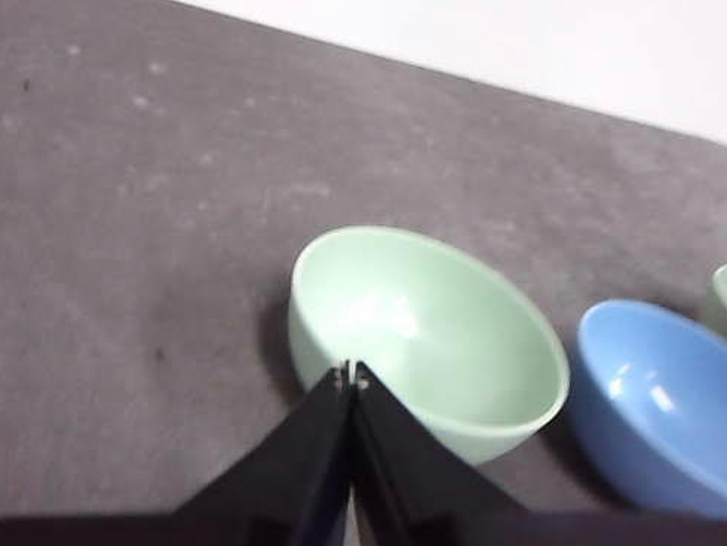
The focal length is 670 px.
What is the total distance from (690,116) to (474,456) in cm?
94.3

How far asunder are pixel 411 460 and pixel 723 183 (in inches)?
38.51

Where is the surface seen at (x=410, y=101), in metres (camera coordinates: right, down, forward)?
(0.051, -0.188, 0.733)

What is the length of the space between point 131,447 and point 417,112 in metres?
0.529

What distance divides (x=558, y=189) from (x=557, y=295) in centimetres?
21.1

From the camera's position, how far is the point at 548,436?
375 mm

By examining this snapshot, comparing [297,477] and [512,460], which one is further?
[512,460]

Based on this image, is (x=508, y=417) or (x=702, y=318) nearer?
(x=508, y=417)

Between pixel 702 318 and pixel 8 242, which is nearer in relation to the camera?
pixel 8 242

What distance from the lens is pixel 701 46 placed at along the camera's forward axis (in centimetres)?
96.1

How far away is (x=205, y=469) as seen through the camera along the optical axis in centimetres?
27.2

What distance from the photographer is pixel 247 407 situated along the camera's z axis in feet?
1.003

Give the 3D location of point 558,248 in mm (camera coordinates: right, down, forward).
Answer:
(165, -21, 574)

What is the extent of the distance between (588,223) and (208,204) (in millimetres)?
378

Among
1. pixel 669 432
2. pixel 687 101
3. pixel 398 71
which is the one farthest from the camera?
pixel 687 101

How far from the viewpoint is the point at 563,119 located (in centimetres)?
89.8

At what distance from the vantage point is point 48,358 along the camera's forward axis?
28.5cm

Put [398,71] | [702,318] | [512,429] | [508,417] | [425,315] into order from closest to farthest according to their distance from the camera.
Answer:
[512,429] < [508,417] < [425,315] < [702,318] < [398,71]

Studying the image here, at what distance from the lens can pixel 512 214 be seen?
0.592 metres

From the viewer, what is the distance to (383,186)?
1.779ft

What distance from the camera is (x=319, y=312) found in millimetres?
337

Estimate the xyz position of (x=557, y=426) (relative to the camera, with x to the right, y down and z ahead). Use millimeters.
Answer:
(108, 86, 385)

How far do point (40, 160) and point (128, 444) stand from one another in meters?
0.208
